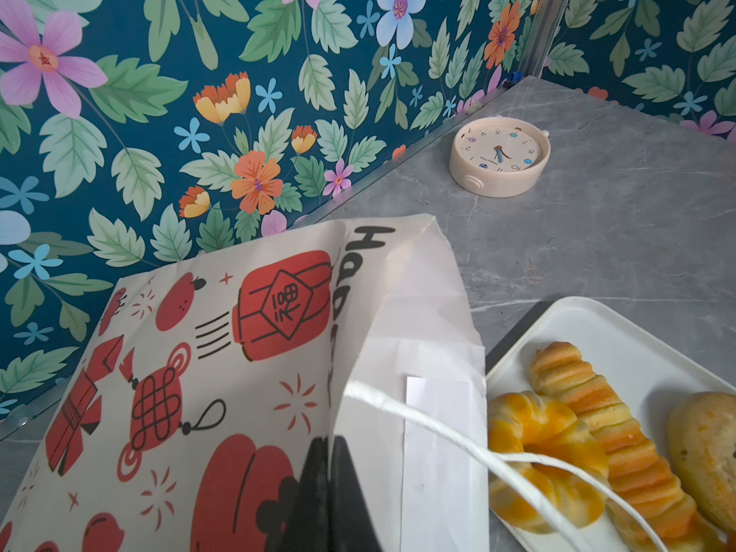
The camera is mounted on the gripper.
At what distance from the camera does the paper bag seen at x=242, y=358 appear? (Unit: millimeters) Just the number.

142

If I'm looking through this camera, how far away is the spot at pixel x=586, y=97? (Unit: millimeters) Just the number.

575

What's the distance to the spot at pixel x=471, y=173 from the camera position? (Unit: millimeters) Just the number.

445

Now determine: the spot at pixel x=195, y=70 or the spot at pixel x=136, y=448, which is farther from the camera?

spot at pixel x=195, y=70

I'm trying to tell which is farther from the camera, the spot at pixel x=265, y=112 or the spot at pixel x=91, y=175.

spot at pixel x=265, y=112

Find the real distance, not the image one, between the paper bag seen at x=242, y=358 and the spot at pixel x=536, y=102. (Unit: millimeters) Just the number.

640

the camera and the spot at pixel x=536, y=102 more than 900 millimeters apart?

No

